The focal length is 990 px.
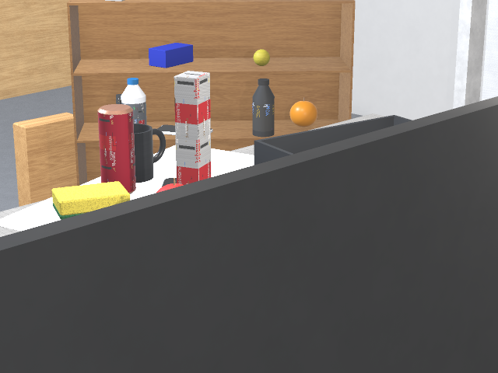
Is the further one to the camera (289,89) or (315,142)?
(289,89)

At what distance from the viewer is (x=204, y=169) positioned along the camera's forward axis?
4.743ft

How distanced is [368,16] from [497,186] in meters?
4.004

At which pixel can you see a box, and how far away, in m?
(192, 127), 1.410 m

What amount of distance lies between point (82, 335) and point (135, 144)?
35.87 inches

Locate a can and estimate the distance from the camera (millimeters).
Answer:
(117, 145), 1477 millimeters

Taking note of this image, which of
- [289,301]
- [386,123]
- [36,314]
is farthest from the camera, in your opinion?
[386,123]

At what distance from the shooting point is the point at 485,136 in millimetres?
954

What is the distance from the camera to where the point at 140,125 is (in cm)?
160.0

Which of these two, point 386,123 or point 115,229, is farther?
point 386,123

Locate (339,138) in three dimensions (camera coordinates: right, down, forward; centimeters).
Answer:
(16.0, -8.5, 174.0)

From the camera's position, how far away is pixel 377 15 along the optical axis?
15.914 feet

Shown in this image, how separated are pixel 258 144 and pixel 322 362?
2.673 feet

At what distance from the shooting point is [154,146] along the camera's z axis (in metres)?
2.784

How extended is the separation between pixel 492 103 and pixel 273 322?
0.334 meters

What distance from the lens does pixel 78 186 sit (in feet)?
4.793

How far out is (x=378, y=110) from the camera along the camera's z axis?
4982 millimetres

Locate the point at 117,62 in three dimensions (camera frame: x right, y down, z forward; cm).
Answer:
(-35.3, -33.4, 265.4)

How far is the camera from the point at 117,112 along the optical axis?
4.803 ft
